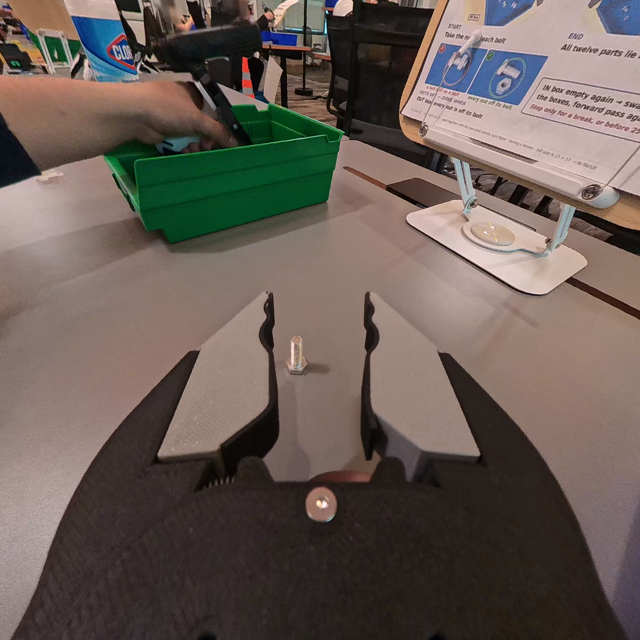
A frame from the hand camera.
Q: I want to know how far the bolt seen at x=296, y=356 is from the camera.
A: 0.223 metres
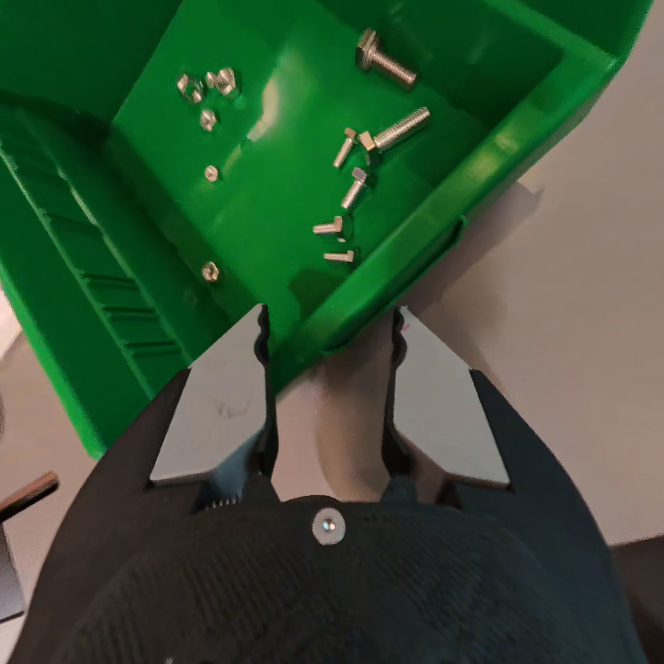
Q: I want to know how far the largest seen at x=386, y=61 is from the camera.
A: 0.152 metres
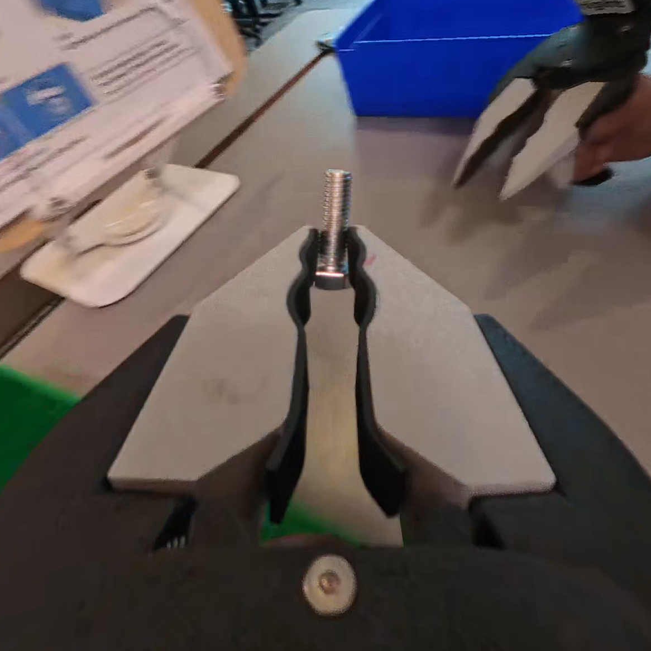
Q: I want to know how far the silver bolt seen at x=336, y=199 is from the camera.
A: 0.141 metres
